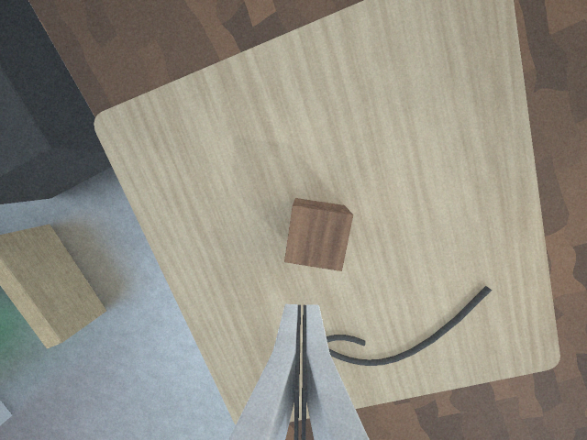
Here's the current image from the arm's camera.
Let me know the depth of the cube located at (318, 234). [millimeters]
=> 204 mm
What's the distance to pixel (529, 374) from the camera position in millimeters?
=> 281 mm
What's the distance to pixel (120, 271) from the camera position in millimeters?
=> 1277 mm
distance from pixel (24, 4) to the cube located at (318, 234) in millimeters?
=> 1479 mm
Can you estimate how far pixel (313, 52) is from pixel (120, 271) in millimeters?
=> 1490 mm
